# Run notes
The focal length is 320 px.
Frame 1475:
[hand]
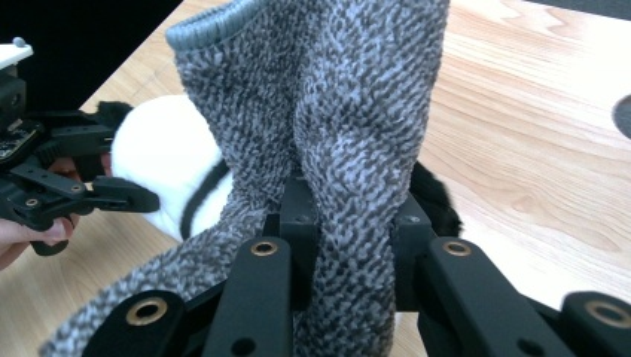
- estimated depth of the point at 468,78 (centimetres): 29.0
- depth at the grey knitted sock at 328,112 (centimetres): 8.1
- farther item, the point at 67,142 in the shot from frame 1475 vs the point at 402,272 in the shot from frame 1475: point at 67,142 in the shot from frame 1475
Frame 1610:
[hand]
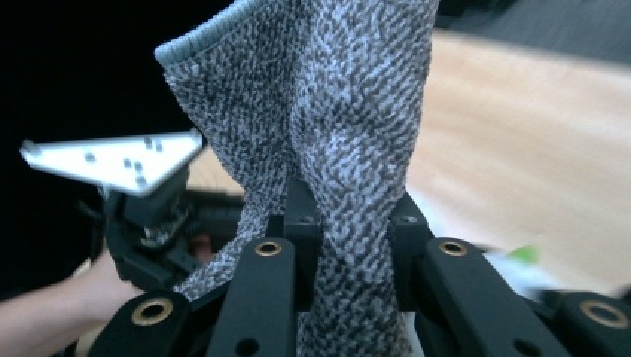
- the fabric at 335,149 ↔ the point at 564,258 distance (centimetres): 24.8
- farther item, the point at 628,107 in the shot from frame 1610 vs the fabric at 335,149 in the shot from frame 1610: point at 628,107 in the shot from frame 1610
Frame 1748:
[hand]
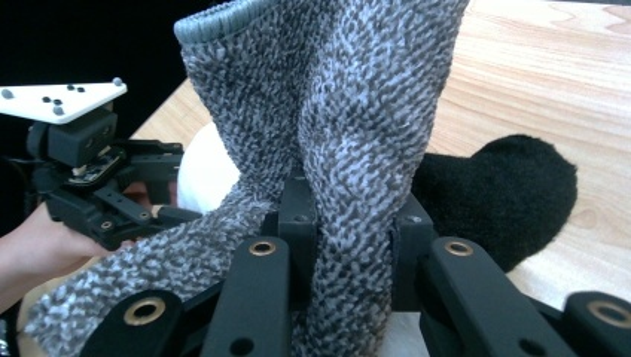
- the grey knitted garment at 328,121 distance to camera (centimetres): 8.2
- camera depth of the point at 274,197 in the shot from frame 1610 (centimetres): 11.0
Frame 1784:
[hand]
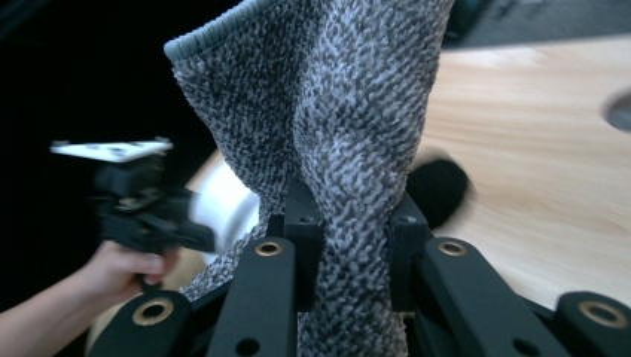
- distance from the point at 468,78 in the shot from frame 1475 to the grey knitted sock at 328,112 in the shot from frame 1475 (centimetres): 25.9
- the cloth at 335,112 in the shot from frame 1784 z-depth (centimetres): 8.1
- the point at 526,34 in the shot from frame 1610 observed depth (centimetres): 119.9
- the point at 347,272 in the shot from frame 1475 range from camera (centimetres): 7.5
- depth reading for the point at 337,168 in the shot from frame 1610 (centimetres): 8.0
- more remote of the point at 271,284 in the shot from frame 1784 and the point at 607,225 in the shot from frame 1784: point at 607,225 in the shot from frame 1784
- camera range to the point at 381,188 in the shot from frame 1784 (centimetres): 7.8
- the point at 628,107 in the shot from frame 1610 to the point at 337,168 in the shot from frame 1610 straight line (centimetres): 33.9
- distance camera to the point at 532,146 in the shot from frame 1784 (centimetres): 27.3
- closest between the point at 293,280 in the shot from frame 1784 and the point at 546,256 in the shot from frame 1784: point at 293,280 in the shot from frame 1784
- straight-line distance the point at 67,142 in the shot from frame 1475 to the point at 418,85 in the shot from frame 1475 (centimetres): 25.5
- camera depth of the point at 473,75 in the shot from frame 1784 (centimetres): 36.4
